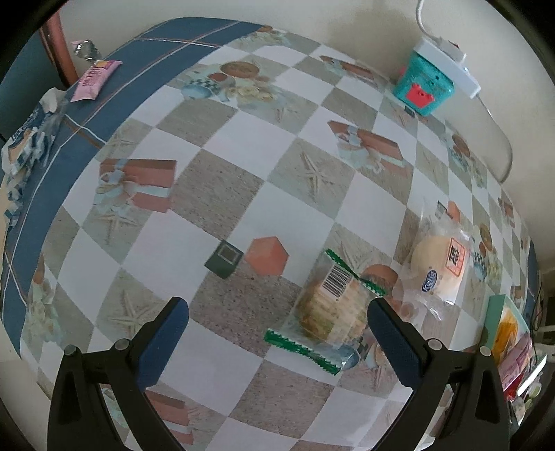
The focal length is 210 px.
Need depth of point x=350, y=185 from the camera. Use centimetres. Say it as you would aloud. eighteen centimetres
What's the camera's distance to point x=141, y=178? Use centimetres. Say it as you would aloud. sixteen centimetres
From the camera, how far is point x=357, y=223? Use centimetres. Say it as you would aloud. eighteen centimetres
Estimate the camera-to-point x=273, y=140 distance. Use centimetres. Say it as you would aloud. eighteen centimetres
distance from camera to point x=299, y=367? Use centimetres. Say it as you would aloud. fourteen centimetres
